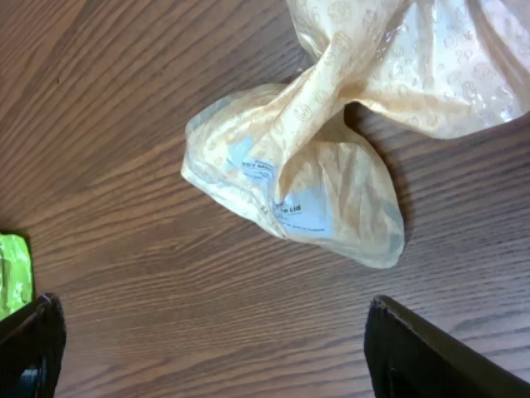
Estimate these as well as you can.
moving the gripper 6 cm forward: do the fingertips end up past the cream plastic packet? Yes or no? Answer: no
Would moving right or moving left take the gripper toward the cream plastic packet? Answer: right
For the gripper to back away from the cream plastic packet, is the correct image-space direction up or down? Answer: down
